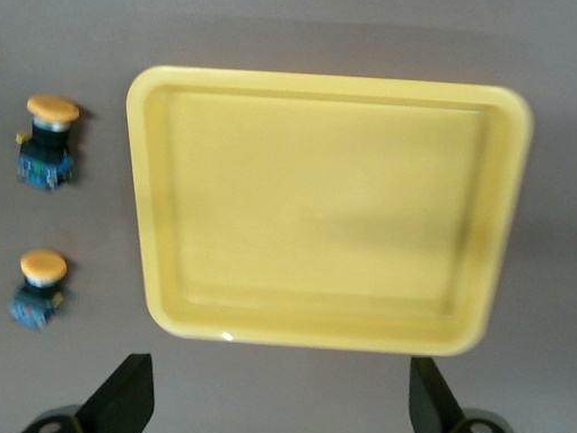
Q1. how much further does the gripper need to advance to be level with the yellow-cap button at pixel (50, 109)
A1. Approximately 22 centimetres

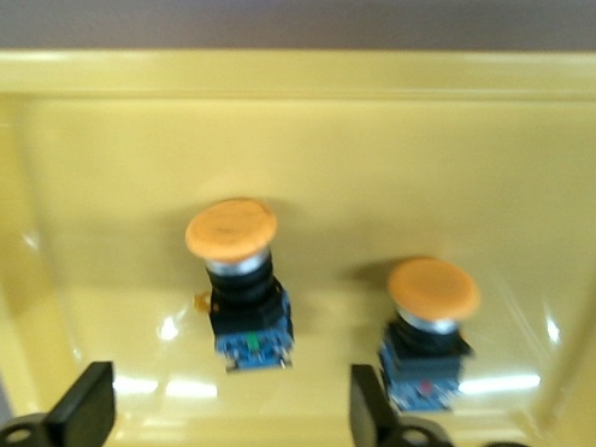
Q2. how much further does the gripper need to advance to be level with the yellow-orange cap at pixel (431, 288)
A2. Approximately 5 centimetres

